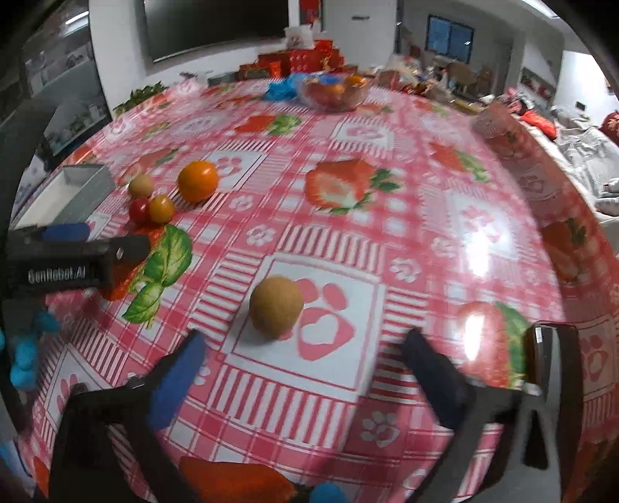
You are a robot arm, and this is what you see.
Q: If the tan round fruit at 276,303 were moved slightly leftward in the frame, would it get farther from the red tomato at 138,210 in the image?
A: no
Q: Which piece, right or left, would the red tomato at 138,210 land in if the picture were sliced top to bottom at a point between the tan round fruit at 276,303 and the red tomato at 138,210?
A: left
